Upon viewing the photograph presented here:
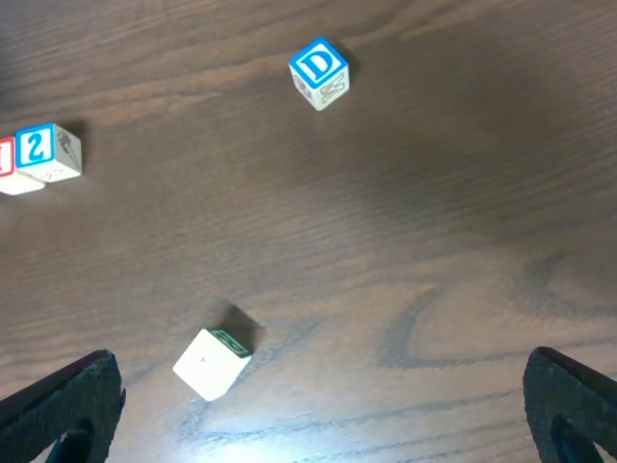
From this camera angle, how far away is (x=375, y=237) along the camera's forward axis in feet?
0.909

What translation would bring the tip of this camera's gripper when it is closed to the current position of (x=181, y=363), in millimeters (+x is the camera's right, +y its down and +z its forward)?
(-76, 43, 153)

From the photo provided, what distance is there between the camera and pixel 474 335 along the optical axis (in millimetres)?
257

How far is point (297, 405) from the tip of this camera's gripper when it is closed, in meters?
0.183

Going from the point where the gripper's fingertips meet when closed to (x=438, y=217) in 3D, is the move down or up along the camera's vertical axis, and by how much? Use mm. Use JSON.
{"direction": "up", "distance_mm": 43}

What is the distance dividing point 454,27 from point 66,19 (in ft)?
1.034

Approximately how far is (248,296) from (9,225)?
195mm

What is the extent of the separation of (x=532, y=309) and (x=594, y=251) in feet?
0.177

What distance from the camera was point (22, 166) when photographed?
289 millimetres

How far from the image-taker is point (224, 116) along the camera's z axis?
311 mm

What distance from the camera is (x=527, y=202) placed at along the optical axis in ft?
0.879

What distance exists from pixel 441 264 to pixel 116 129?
25.9 centimetres

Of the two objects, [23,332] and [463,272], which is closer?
[463,272]

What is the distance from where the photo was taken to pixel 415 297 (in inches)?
10.46

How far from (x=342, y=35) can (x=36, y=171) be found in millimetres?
242

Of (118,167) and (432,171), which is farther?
(118,167)

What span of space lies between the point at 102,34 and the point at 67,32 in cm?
3.2

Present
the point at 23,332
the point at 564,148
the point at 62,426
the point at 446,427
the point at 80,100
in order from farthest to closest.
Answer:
the point at 80,100 → the point at 23,332 → the point at 564,148 → the point at 446,427 → the point at 62,426

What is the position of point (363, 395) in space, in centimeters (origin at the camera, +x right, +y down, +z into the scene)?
(3.4, 10.2, 25.8)

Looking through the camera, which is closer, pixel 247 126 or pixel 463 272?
pixel 463 272

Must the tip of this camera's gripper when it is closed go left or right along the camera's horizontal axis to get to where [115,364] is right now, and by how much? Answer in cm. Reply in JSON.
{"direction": "left", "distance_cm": 4.6}

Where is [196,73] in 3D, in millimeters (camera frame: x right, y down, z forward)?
(-86, -121, 322)

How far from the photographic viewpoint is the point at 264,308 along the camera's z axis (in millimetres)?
277

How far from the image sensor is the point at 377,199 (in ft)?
0.925

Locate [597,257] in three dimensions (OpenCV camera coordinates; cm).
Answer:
(18.1, 1.7, 25.6)

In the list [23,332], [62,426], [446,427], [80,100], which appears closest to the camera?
[62,426]

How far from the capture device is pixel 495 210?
0.885 feet
